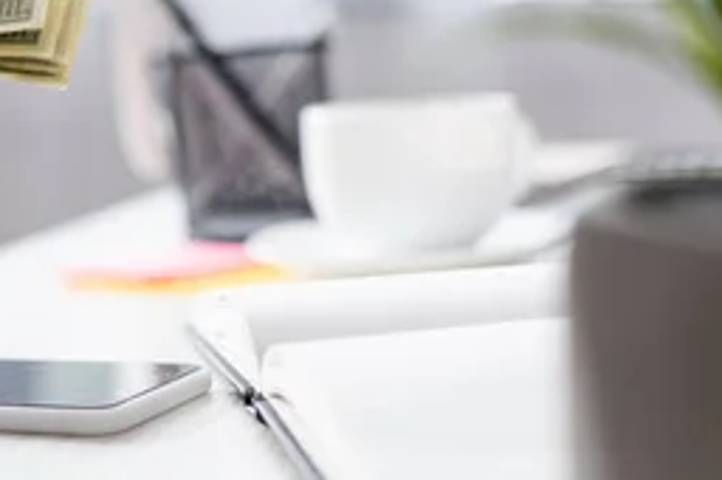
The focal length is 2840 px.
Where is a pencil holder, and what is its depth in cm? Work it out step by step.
Pixel: (232, 136)
Endpoints: (215, 238), (263, 46)
Apparent size = sqrt((263 - 215)^2 + (238 - 46)^2) = 198 px
Actual size: about 9.3 cm
Distance from the camera = focal length * actual size / apparent size = 2840 * 9.3 / 198 = 133.4 cm
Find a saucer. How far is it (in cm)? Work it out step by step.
Pixel: (387, 261)
Endpoints: (249, 255), (571, 230)
Apparent size = sqrt((571 - 249)^2 + (255 - 230)^2) = 323 px
Actual size: about 13.3 cm
Distance from the camera = focal length * actual size / apparent size = 2840 * 13.3 / 323 = 116.9 cm
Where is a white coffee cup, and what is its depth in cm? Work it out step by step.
Pixel: (415, 168)
Endpoints: (306, 179), (531, 156)
Apparent size = sqrt((531 - 306)^2 + (179 - 156)^2) = 226 px
Actual size: about 9.2 cm
Distance from the camera = focal length * actual size / apparent size = 2840 * 9.2 / 226 = 115.6 cm
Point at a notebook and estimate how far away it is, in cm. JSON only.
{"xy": [415, 408], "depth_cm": 77.6}
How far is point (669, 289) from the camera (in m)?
0.670
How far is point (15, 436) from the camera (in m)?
0.893
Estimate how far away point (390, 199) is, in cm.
115.3
